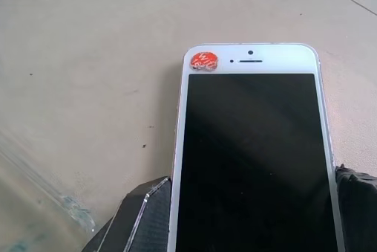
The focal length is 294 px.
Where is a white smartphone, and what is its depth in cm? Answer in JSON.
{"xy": [253, 197], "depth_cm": 9.4}
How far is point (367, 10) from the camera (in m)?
0.140
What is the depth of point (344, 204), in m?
0.092
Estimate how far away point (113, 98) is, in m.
0.120
